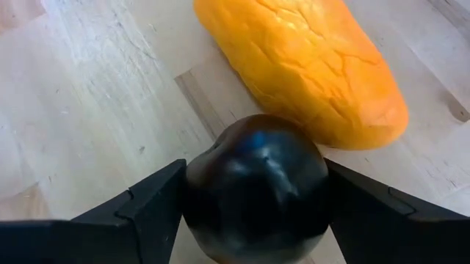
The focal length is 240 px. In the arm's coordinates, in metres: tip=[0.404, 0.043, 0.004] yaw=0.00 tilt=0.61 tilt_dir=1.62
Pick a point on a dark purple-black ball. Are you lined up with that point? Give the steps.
Dark purple-black ball: at (256, 192)
Spot straight below the gripper: (257, 172)
Gap right in the picture ~ -0.002 m
Gap up in the picture ~ -0.009 m
Picture right, in the arm's axes = (cos(yaw), sin(yaw)) = (cos(0.00), sin(0.00)) = (1.000, 0.000)
Picture up, in the arm's axes = (-sin(yaw), cos(yaw)) = (0.000, 1.000)
Move = gap right * picture right + gap up * picture up = -0.002 * (1.000, 0.000) + (-0.009) * (0.000, 1.000) = (-0.002, -0.009) m
Target = tip + move = (0.404, 0.043) + (-0.002, -0.009) = (0.402, 0.034) m
Length of the move = sqrt((-0.002)**2 + (-0.009)**2) = 0.009 m
Lined up (within 0.02 m)? 0.009 < 0.02, so yes
